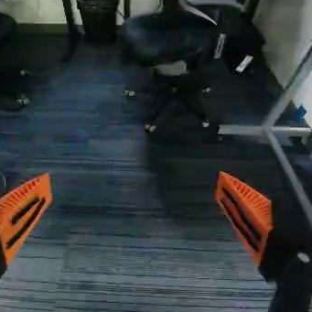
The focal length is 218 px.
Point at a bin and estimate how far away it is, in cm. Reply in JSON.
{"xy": [99, 16], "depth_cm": 195.7}
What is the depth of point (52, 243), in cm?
96.2
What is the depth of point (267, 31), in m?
1.79
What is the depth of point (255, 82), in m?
1.75
